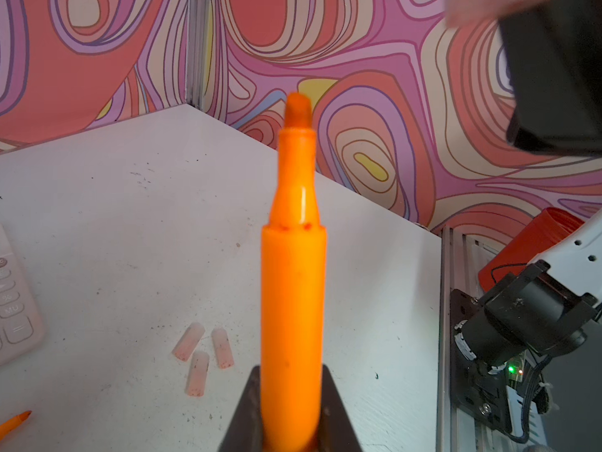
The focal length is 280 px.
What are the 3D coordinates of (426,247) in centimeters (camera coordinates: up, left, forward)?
(-4.1, -25.2, 58.2)

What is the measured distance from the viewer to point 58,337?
0.27 metres

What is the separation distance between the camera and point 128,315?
30.2 cm

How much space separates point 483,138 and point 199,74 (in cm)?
68.8

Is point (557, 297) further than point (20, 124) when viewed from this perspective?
No

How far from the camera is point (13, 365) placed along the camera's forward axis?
24.0cm

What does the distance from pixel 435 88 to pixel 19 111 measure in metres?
0.74

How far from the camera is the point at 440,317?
1.508ft

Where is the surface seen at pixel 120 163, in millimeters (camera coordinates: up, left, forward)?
(103, 321, 479)

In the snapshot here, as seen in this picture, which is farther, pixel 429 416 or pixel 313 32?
pixel 313 32

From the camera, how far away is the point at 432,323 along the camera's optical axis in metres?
0.44

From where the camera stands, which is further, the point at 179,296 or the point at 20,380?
the point at 179,296

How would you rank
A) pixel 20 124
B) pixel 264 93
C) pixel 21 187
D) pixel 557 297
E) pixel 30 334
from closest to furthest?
pixel 30 334 < pixel 557 297 < pixel 21 187 < pixel 20 124 < pixel 264 93

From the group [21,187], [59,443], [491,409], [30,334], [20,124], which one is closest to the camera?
[59,443]

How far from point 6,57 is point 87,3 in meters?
0.16

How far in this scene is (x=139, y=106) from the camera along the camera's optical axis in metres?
0.64

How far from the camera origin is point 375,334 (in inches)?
15.43

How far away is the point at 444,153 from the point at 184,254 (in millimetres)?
544

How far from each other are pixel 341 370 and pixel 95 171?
474 mm

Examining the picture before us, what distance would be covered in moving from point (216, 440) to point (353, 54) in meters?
0.64

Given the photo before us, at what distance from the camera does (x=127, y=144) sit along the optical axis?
52.5cm

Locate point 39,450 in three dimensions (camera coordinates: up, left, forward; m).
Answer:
(-0.166, 0.207, 0.210)

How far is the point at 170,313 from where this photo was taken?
320 millimetres
